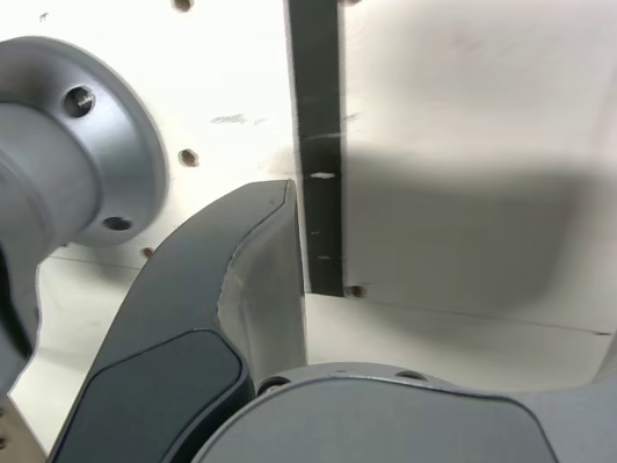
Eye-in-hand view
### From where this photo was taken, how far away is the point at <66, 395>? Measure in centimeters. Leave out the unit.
36.3

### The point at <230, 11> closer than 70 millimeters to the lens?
Nope.

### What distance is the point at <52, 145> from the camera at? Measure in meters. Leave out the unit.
0.177

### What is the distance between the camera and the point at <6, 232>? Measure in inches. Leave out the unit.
6.0

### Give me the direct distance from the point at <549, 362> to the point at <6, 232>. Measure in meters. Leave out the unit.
0.242

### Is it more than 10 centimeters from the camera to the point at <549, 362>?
Yep.

